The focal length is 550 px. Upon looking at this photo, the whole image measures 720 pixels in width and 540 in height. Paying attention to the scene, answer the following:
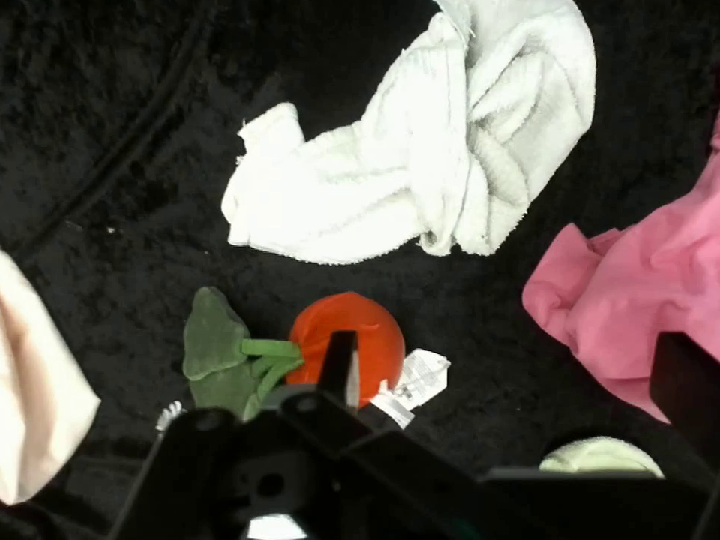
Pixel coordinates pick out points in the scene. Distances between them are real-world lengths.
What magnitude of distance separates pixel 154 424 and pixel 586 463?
322 mm

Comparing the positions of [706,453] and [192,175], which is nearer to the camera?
[706,453]

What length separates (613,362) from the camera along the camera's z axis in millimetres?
303

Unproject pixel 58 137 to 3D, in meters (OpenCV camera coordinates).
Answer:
(-0.227, -0.100, 0.437)

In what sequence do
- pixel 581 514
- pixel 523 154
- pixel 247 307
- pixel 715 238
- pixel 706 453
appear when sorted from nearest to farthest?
1. pixel 581 514
2. pixel 706 453
3. pixel 715 238
4. pixel 523 154
5. pixel 247 307

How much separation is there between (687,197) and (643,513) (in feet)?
0.989

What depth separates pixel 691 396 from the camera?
132mm

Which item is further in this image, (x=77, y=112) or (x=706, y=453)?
(x=77, y=112)

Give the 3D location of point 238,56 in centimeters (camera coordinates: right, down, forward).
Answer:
(-8.7, -15.5, 40.8)

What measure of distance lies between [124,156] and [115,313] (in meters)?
0.119

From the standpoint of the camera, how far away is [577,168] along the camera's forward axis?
1.202ft

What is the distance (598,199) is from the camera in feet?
1.197

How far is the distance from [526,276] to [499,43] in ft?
0.503

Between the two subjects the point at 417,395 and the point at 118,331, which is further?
the point at 118,331

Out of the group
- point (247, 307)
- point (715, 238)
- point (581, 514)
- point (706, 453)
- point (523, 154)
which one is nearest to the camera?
point (581, 514)

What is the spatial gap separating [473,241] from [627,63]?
0.161 m

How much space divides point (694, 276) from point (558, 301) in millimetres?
83

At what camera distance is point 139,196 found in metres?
0.427

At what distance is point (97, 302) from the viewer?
438 mm

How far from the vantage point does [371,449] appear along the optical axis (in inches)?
3.66

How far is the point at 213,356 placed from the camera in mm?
388

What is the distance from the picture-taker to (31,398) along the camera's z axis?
16.67 inches

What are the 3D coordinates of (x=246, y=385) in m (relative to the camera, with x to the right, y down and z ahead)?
(-0.075, 0.077, 0.373)
